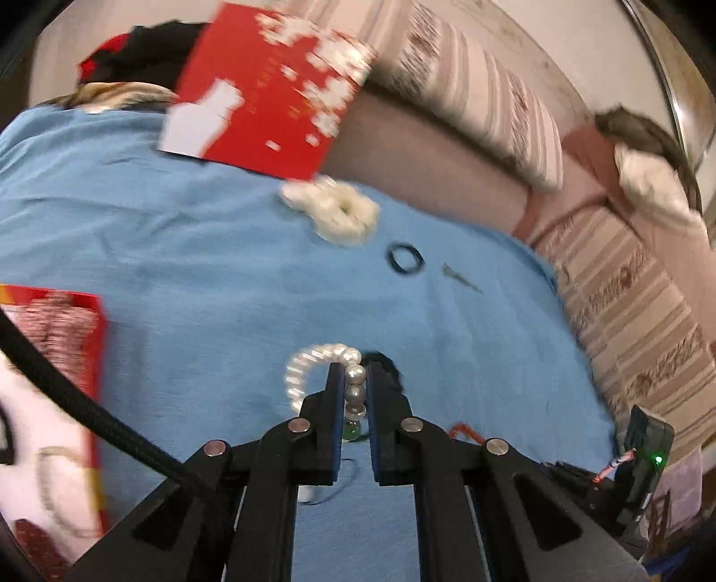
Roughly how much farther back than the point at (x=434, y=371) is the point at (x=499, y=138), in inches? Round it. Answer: 6 inches
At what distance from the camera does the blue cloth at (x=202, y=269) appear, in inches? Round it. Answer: 8 inches
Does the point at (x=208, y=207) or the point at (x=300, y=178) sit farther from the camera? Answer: the point at (x=300, y=178)
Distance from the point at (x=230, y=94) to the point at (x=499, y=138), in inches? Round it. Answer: 18 inches
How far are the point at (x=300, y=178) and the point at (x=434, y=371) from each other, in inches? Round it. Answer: 12 inches
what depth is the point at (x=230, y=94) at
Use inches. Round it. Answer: 10 inches
